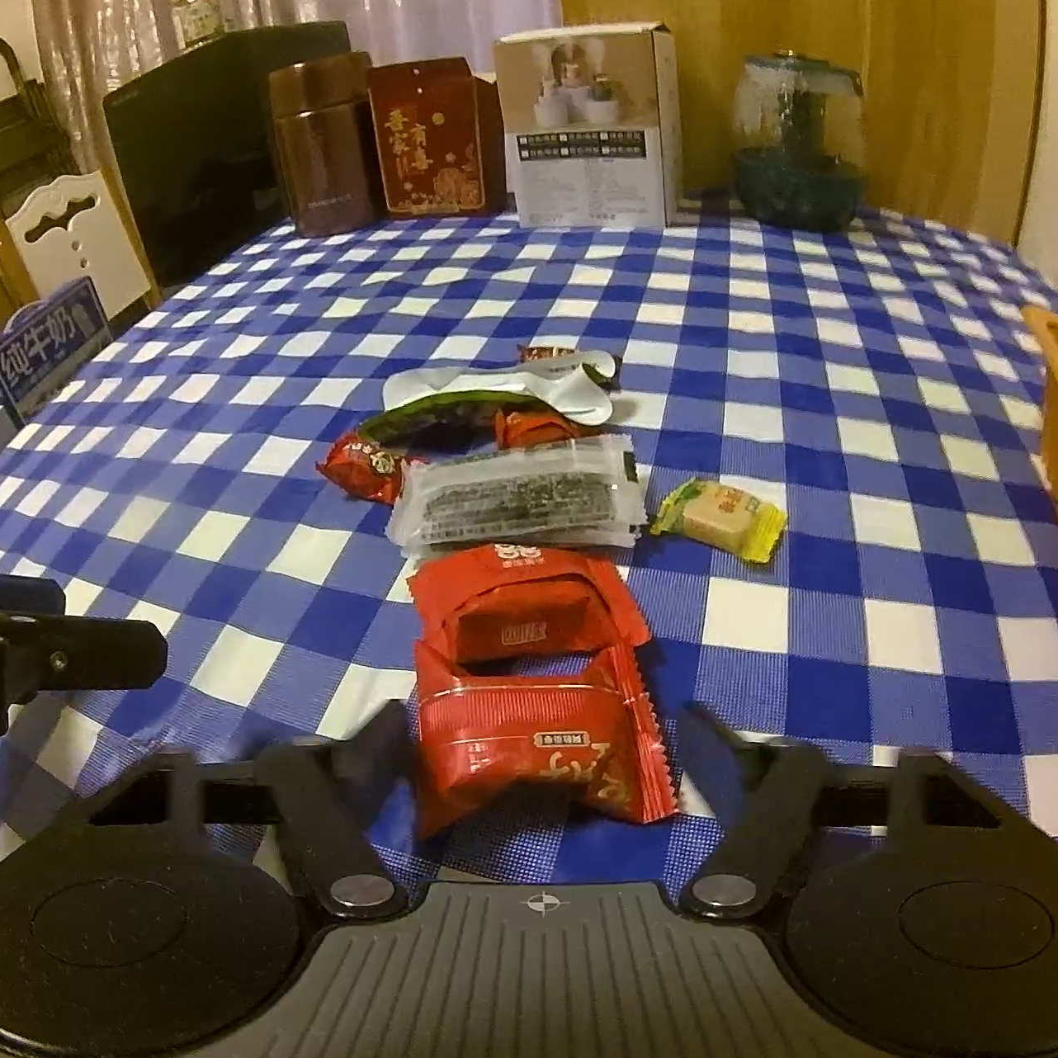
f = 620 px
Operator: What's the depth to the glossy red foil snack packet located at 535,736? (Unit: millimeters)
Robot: 140 millimeters
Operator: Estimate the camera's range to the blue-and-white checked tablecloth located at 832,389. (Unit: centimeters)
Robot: 28.0 centimeters
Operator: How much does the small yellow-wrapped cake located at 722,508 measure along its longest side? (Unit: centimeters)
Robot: 4.7 centimeters
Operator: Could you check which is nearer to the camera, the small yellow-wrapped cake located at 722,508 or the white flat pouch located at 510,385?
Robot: the small yellow-wrapped cake
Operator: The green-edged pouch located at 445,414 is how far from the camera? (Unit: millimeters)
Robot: 264 millimeters
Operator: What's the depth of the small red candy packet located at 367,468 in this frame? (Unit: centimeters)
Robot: 24.5 centimeters
